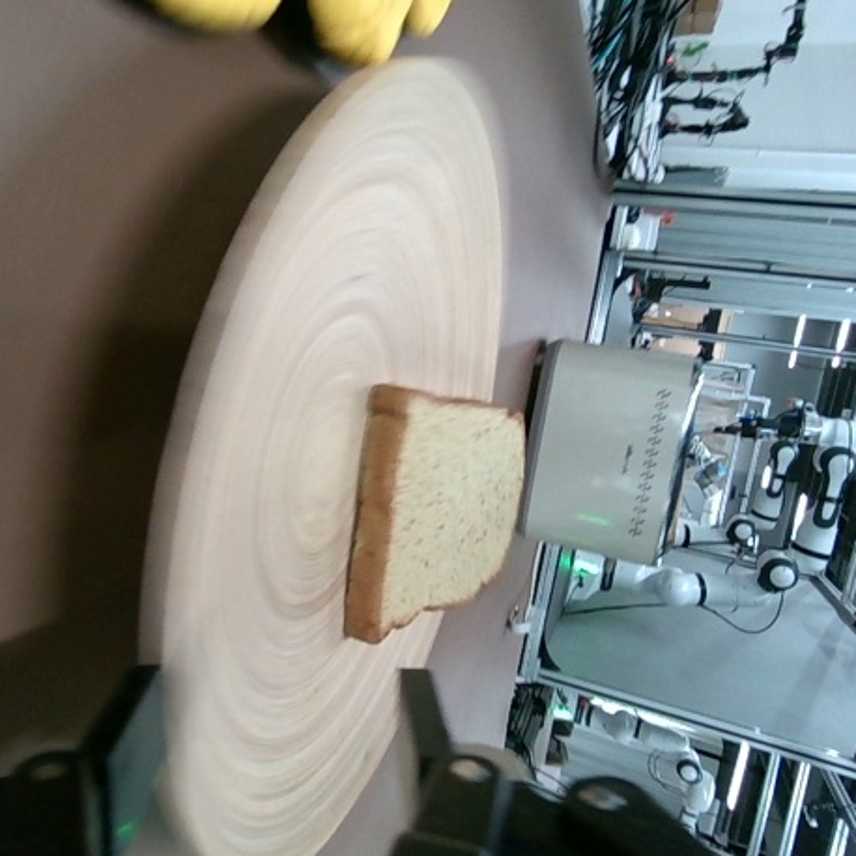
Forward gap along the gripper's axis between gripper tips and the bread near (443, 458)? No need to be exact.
roughly 17 cm
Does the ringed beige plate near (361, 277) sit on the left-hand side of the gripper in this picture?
no
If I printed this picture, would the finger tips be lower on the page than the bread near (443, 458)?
yes
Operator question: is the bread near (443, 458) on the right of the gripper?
yes
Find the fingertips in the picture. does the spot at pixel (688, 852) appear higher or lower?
lower
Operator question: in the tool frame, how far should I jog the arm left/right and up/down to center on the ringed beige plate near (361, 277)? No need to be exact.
2 cm to the right, 11 cm up
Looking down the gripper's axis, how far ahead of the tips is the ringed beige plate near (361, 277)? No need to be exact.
roughly 11 cm
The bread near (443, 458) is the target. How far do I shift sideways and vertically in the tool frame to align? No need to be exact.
6 cm to the right, 3 cm up
